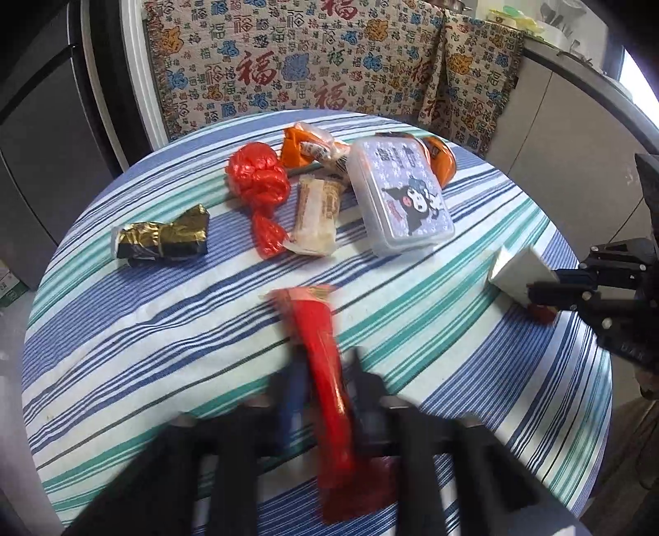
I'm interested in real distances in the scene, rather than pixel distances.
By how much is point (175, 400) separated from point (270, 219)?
153 mm

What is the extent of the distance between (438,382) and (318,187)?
168mm

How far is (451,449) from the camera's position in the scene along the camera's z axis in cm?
6.4

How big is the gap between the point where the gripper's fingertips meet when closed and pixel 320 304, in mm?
25

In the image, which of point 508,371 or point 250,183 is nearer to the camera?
point 508,371

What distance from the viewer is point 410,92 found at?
0.740m

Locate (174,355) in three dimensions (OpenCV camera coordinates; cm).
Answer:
(-9.5, 4.4, 13.5)

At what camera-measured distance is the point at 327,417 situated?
0.308 feet

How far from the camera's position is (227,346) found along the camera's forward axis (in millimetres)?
142

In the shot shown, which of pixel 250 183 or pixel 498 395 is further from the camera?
pixel 250 183

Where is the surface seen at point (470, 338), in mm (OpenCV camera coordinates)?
(103, 38, 154)

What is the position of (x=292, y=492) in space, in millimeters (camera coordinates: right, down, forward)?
(-17, 109, 99)

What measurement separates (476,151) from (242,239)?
0.934 meters

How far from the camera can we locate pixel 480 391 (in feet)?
0.439

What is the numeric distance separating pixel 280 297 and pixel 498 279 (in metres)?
0.166

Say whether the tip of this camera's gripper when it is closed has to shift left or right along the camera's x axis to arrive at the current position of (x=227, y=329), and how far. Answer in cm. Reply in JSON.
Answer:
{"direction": "left", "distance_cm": 6.1}

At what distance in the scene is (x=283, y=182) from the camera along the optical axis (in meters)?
0.187

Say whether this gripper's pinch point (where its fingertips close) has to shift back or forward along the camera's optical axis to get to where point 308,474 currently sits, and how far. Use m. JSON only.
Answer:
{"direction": "back", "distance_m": 0.025}

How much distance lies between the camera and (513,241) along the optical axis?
21.6cm

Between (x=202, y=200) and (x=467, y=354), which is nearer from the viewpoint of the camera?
(x=467, y=354)

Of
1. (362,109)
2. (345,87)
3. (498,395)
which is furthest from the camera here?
(362,109)

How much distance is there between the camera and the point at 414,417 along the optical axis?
6.9cm

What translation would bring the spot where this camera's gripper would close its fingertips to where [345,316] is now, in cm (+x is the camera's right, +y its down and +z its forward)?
(1.3, -1.5, 2.9)

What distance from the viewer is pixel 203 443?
6.2 centimetres

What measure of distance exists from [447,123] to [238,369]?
1.070 m

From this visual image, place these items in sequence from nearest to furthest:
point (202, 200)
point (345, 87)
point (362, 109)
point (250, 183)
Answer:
1. point (250, 183)
2. point (202, 200)
3. point (345, 87)
4. point (362, 109)

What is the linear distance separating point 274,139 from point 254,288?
227 mm
